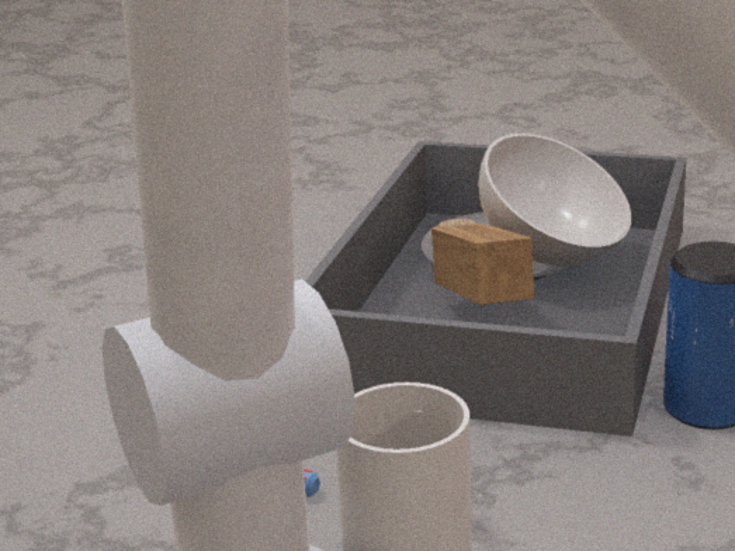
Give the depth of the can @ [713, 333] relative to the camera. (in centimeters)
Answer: 92.2
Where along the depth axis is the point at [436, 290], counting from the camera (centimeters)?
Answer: 118.4
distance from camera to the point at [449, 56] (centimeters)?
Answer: 186.5
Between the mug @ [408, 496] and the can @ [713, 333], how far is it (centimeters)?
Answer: 28.1
